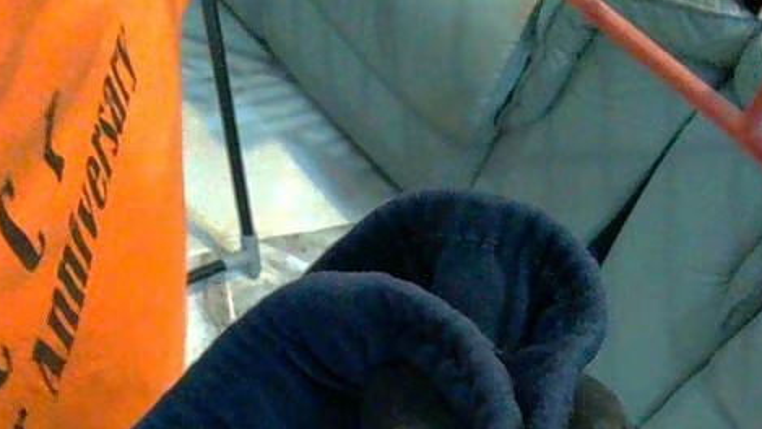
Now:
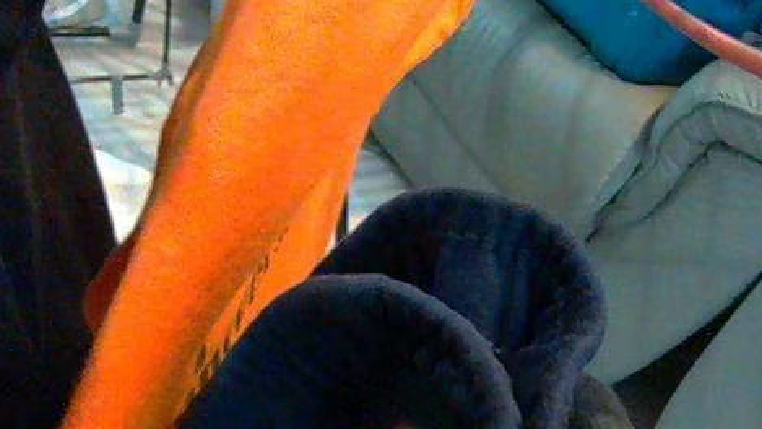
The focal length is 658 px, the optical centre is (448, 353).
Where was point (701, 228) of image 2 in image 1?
[596, 120]
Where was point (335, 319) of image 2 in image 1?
on the gripper
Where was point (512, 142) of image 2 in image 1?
[404, 47]
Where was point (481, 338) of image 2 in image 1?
on the gripper
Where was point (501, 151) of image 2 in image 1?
[395, 59]
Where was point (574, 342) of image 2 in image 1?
on the gripper
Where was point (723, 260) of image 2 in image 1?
[620, 151]
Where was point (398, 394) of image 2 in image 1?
on the gripper
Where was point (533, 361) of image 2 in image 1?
on the gripper
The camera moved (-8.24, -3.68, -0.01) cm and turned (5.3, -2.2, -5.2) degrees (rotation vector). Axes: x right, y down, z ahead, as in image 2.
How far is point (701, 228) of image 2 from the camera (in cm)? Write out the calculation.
Same point in image 1: (596, 120)
Lens distortion: small
With the camera's turn undone = (596, 120) rotated by (-5.3, 2.2, 5.2) degrees = (636, 200)
Disparity in x = 636 - 701 = -65 px
Pixels from centre = 636 - 448 = 188 px
Depth = (focal length * move right - pixels from centre * move ahead) / disparity = (658 * (-8.24) - 188 * (-0.01)) / (-65) = (-5421.92 - (-1.88)) / (-65) = -5420.04 / (-65) = 83.4 cm
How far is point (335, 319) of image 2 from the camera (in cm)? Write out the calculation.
Same point in image 1: it moves with the camera, so can't triangulate
Depth by eye ≈ 9.0 cm
